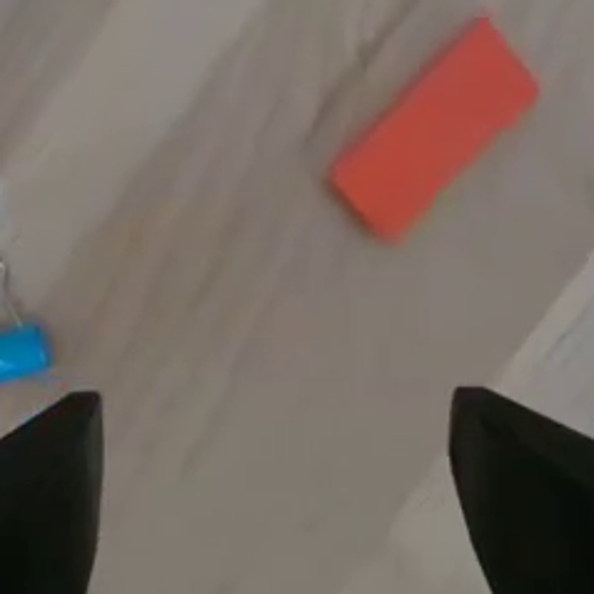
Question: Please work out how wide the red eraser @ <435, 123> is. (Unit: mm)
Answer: About 21 mm across.

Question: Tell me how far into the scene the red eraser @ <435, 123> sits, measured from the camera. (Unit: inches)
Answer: It's about 6.5 in away.

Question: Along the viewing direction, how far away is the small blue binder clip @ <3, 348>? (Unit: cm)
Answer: Its depth is about 16.0 cm.

